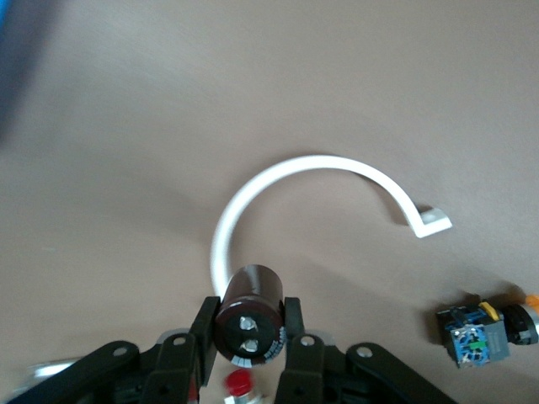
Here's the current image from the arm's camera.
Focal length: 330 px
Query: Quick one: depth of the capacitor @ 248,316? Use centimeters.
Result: 13.5
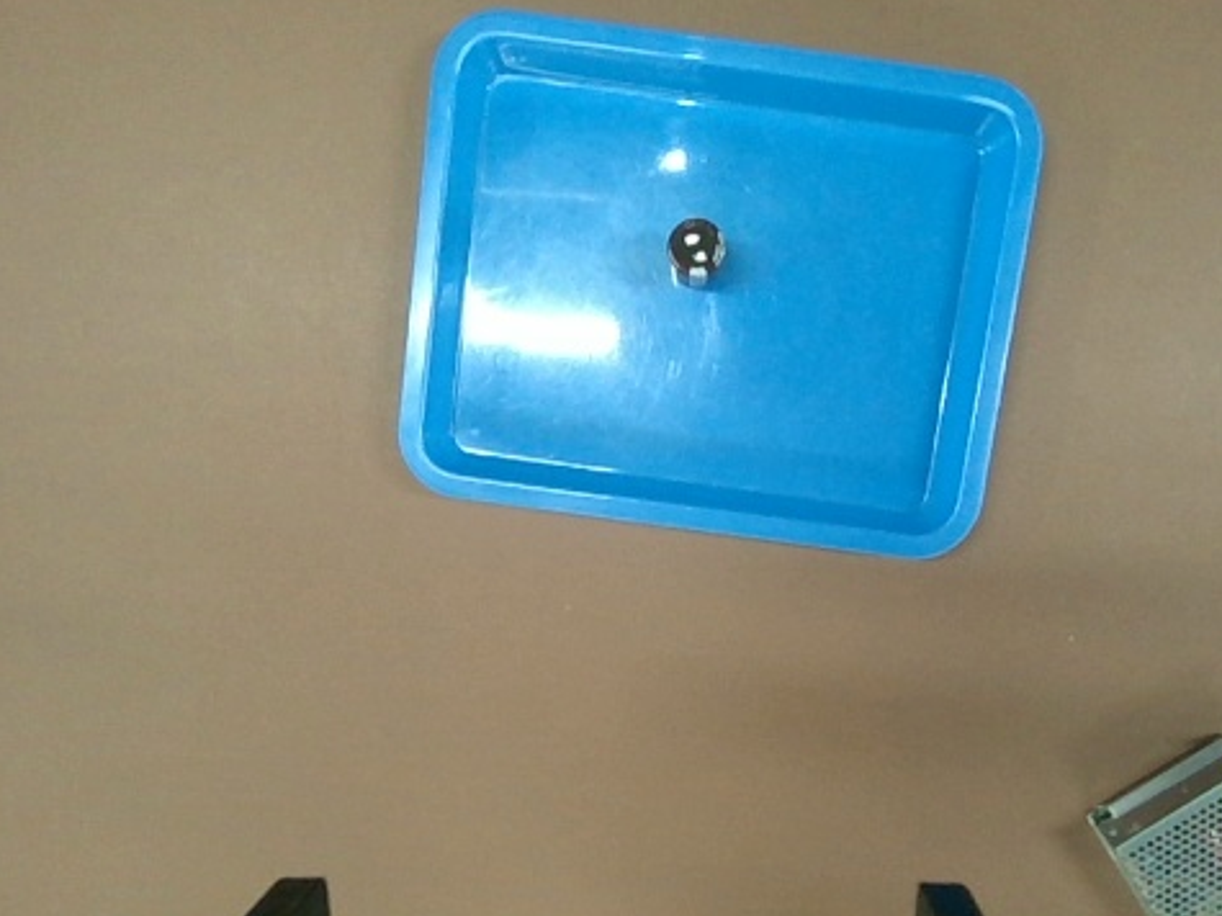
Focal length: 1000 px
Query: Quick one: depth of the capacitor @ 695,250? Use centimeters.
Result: 52.4
